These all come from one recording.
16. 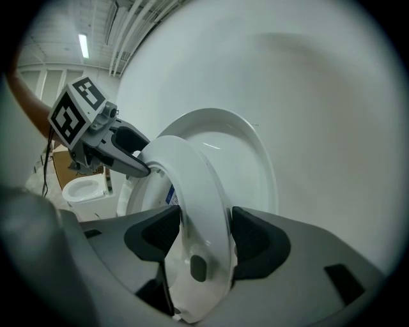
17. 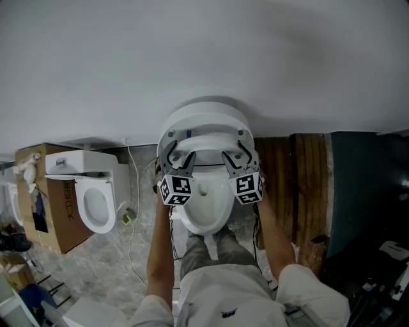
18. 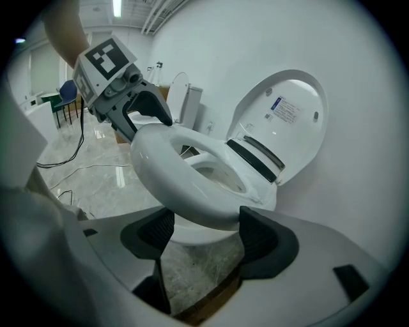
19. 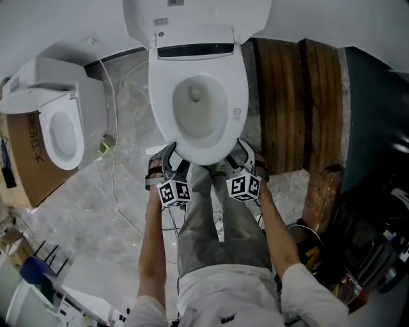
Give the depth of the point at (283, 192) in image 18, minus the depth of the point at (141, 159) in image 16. 34.3 centimeters
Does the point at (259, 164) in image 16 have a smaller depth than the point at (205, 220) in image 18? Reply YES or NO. NO
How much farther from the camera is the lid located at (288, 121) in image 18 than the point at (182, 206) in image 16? 25.7 centimeters
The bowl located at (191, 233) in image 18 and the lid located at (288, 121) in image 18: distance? 58.5 centimeters
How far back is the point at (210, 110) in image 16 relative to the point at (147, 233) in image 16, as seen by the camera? 13.5 centimeters
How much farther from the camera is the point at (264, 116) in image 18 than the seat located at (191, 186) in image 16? 33.4 centimeters
